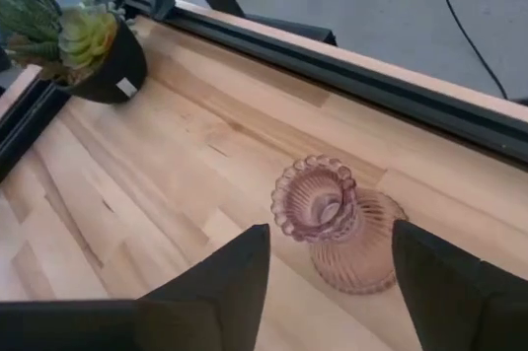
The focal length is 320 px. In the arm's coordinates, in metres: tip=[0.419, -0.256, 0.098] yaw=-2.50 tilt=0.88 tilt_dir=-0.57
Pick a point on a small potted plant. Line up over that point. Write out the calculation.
Small potted plant: pixel (75, 39)
Spot straight below the gripper: (388, 276)
Error right in the picture ≈ -0.273 m
Error up in the picture ≈ 0.236 m
Picture right, in the arm's axes = (cos(yaw), sin(yaw)) = (cos(-2.50), sin(-2.50)) = (-0.801, -0.598)
Picture up, in the arm's axes = (-sin(yaw), cos(yaw)) = (0.598, -0.801)
Move = error right × picture right + error up × picture up = -0.273 × (-0.801, -0.598) + 0.236 × (0.598, -0.801) = (0.360, -0.026) m
Target = tip + move = (0.419, -0.256) + (0.360, -0.026) = (0.779, -0.282) m
Length of the move = √(0.360² + (-0.026)²) = 0.361 m
Lined up before moving (within 0.02 m)? 0.361 ≥ 0.02, so no
